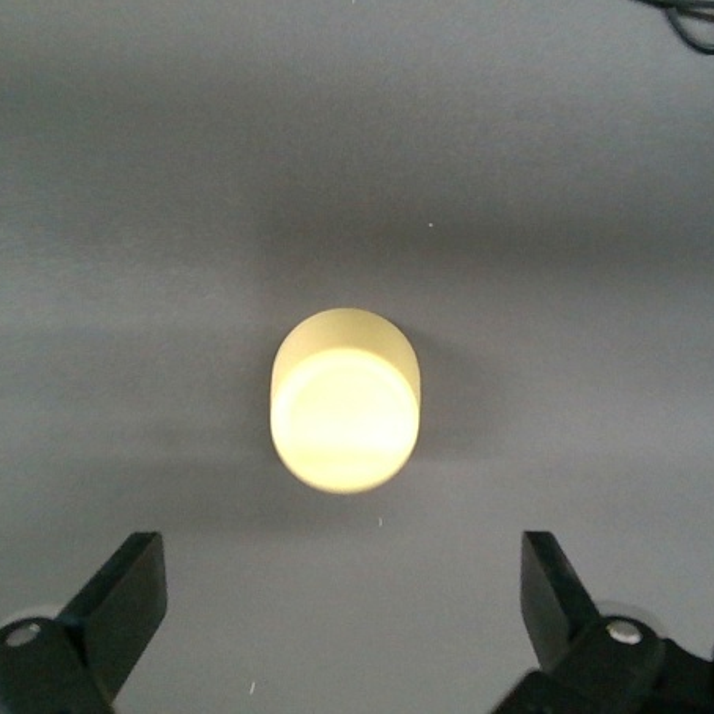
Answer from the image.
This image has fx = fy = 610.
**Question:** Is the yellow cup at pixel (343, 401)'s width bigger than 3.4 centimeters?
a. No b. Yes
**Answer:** b

